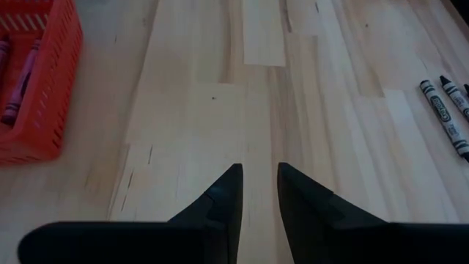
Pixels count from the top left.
Distance of the orange basket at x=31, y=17 from the lens?
Answer: 19.9 cm
If the hand keeps moving straight where it points, how far until the fingertips are level with the magenta crayon at x=12, y=109?
Answer: 6.6 cm
Would you need to slide right to line up with the magenta crayon at x=12, y=109? (yes/no)
Answer: no
What planar nudge makes the fingers point straight at the orange basket?
Answer: 18.5 cm to the left; 7.7 cm up
